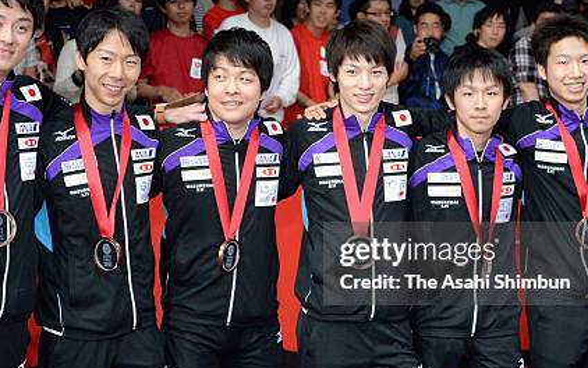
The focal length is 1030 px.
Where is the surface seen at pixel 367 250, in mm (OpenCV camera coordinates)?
(292, 264, 4145)

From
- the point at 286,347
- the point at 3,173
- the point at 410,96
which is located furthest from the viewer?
the point at 410,96

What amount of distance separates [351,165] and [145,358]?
1.12m

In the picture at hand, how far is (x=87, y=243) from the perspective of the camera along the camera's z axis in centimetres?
388

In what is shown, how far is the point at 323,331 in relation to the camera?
13.6ft

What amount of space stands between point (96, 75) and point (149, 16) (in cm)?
393

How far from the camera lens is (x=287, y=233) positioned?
6.09 m

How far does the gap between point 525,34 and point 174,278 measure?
5353 millimetres

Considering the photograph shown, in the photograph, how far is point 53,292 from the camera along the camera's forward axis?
3.91 m

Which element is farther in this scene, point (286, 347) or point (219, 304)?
point (286, 347)

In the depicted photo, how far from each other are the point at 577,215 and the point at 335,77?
46.3 inches

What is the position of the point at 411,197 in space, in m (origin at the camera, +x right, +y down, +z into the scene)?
(0.50, 0.06, 4.38)

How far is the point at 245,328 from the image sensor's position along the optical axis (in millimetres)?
4122

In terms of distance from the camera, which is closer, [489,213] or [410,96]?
[489,213]

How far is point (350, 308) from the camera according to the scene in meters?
4.12

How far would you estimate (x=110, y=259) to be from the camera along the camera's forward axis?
3842 millimetres

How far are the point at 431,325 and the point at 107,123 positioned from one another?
1559 mm

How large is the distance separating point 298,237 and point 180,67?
1897 millimetres

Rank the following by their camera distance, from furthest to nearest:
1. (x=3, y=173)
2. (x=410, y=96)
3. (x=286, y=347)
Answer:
(x=410, y=96), (x=286, y=347), (x=3, y=173)

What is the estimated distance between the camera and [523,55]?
7888mm

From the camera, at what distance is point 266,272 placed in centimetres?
418

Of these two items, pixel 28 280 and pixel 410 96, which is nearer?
pixel 28 280

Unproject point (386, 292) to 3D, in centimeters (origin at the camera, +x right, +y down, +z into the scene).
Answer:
(37, 43, 417)
